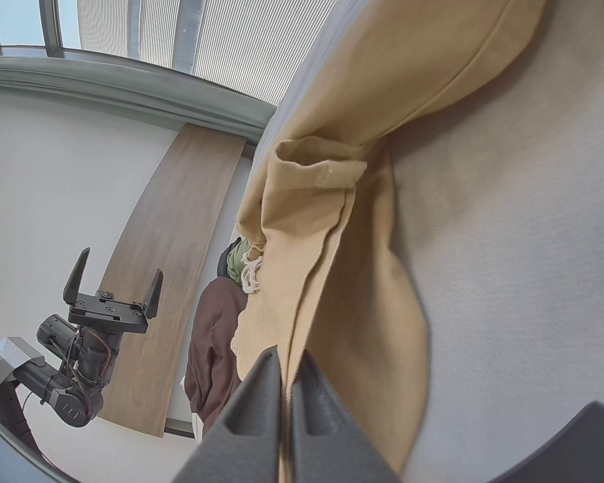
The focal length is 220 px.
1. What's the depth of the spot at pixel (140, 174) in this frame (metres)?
~0.971 metres
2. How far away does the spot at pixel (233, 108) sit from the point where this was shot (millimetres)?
~1041 millimetres
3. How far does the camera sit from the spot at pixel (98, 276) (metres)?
~0.721 metres
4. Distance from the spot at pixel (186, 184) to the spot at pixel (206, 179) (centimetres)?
~10.4 centimetres
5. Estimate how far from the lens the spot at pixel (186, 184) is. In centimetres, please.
~100.1 centimetres
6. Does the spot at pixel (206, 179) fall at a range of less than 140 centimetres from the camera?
yep
